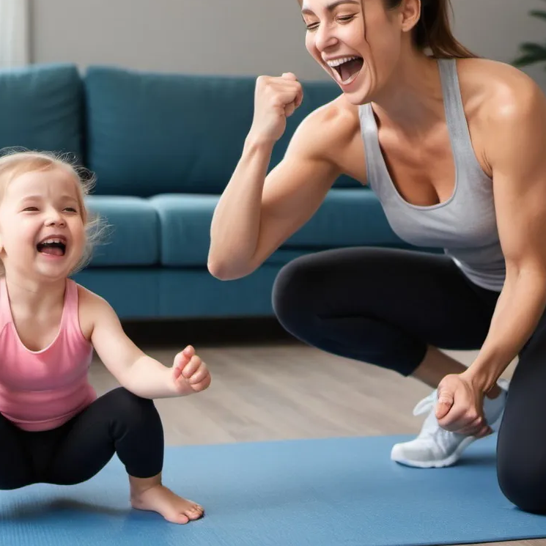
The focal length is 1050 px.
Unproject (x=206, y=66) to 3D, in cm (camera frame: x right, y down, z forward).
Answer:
(-28, -87, 443)

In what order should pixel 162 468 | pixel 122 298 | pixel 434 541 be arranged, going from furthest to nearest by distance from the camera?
pixel 122 298 > pixel 162 468 > pixel 434 541

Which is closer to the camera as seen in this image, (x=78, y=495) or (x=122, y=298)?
(x=78, y=495)

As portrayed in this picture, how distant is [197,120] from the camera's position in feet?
12.2

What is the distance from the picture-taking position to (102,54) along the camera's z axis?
14.1 feet

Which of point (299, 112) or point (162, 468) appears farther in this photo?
point (299, 112)

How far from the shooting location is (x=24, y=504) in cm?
159

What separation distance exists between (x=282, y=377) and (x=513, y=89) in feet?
4.25

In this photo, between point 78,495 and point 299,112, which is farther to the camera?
point 299,112

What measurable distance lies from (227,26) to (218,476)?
303cm

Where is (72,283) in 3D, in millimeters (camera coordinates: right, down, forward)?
(-304, 17, 1602)

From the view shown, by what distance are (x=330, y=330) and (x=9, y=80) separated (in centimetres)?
210

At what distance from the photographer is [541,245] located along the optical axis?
1593mm

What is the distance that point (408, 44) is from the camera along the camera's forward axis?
163cm

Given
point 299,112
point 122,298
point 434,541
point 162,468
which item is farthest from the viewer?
point 299,112

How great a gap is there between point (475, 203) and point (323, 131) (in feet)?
0.94

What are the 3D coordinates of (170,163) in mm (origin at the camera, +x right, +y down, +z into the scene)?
(-361, -386, 3696)

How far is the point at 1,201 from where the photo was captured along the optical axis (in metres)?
1.52

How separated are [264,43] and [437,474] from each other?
3.04 meters

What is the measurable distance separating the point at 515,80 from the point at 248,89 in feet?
7.46

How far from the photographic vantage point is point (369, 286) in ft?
6.28

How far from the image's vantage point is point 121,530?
1.46 m

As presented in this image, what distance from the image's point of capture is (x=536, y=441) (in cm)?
156
